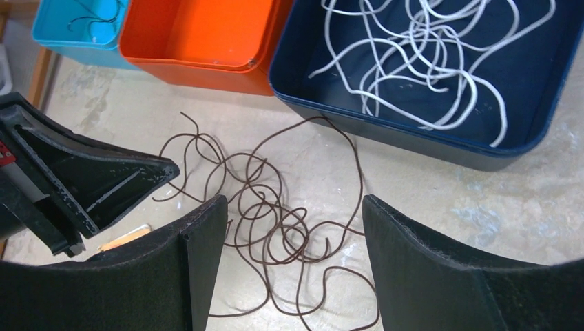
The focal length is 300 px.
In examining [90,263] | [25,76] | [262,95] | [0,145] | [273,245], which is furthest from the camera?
[25,76]

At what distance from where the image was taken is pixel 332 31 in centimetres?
27.8

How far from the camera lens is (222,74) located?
0.269 metres

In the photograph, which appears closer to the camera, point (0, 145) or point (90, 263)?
point (90, 263)

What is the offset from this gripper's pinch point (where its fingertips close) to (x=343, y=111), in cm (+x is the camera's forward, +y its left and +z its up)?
(5.4, -3.3, 5.5)

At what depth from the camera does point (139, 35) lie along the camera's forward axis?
33.2cm

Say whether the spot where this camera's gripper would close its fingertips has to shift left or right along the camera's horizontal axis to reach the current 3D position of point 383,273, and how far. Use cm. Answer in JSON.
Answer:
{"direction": "right", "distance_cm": 3.5}

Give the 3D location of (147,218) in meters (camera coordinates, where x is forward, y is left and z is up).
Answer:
(0.339, 0.171, -0.055)

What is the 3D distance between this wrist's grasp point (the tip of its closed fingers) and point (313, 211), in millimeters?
115

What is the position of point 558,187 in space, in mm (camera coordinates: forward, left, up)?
(196, -173, -12)

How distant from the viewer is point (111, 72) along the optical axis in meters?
0.408

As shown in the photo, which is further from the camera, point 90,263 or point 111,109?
point 111,109

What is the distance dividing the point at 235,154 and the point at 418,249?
0.243m

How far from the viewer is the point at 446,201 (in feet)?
0.727

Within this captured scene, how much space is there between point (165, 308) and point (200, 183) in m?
0.247

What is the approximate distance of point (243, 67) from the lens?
0.809ft

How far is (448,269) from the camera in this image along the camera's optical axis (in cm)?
6.6

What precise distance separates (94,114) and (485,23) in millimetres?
463

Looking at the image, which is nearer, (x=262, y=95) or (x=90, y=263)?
(x=90, y=263)

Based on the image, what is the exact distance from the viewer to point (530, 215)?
200 mm

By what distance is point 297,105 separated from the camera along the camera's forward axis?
9.01 inches

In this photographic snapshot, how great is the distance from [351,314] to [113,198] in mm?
209

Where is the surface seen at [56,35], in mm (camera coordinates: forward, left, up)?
(415, 338, 189)

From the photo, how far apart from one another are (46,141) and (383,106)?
0.237m

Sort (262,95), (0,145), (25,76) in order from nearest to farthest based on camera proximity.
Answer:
(0,145) → (262,95) → (25,76)

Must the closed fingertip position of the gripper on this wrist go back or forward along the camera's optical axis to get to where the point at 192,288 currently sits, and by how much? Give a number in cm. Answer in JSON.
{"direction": "back", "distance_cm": 5.0}
